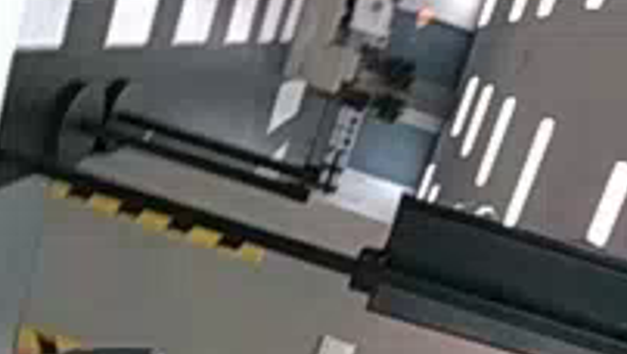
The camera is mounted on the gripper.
Question: how far between pixel (x=454, y=7) and pixel (x=178, y=141)
Use centimeters.
Answer: 811 cm.

Question: How far back from the lens is pixel (x=454, y=7)? Use centimeters.
Answer: 1001 cm.

Question: farther from camera: pixel (x=485, y=163) or pixel (x=221, y=225)?
Answer: Pixel (x=485, y=163).

